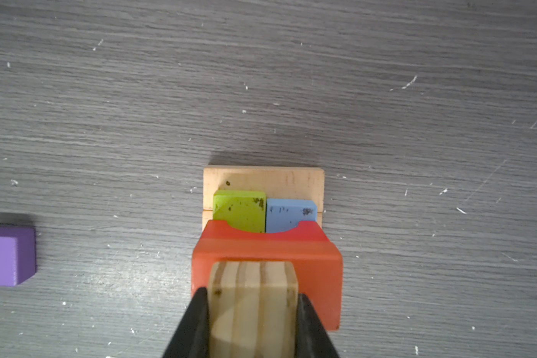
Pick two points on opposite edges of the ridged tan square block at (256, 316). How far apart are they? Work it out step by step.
Physical size ≈ 2.7 cm
Opposite edges: (209, 316), (296, 316)
Size in the image = 296 − 209 = 87 px
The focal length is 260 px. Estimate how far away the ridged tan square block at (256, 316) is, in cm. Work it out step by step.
Depth = focal length × physical size ÷ size in the image = 260 × 2.7 ÷ 87 = 8.1 cm
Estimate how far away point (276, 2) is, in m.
0.16
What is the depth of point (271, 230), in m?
0.14
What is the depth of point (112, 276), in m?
0.18
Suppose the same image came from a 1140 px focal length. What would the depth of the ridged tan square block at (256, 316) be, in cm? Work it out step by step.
Depth = focal length × physical size ÷ size in the image = 1140 × 2.7 ÷ 87 = 35.4 cm
